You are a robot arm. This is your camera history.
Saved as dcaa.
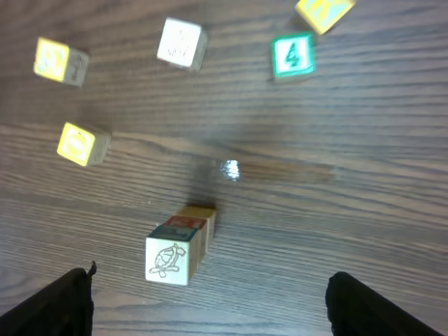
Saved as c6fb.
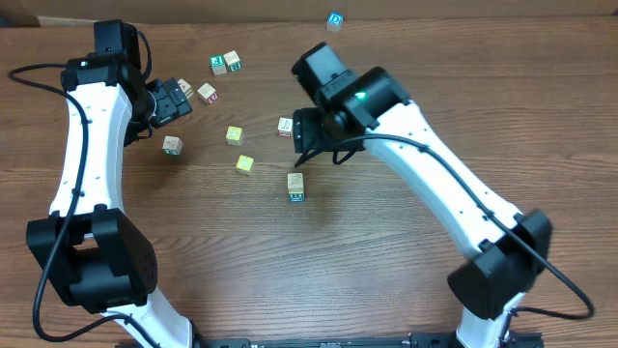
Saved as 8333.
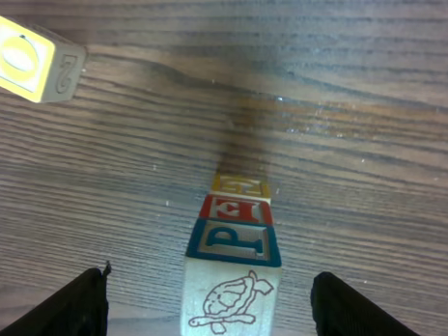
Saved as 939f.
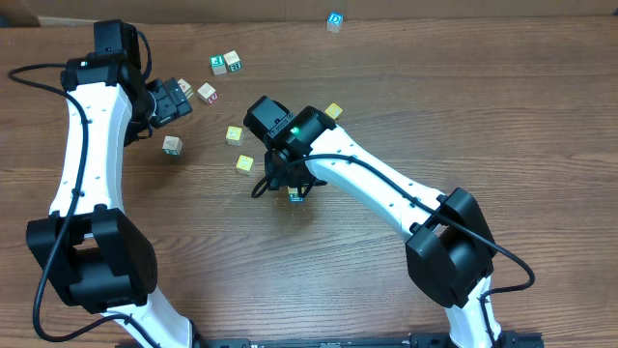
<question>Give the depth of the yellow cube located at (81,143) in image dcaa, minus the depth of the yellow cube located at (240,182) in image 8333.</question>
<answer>0.10 m.</answer>
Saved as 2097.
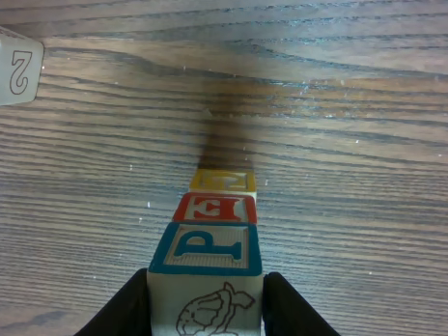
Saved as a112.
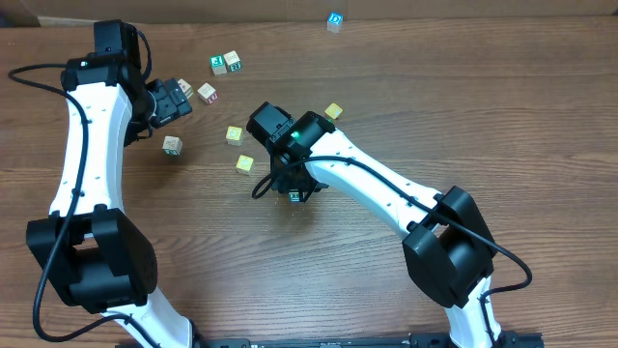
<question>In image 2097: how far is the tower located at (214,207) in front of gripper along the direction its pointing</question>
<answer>Roughly 0.03 m.</answer>
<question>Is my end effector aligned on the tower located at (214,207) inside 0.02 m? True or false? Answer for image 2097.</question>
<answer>True.</answer>
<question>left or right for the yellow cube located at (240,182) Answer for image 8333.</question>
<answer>Right.</answer>
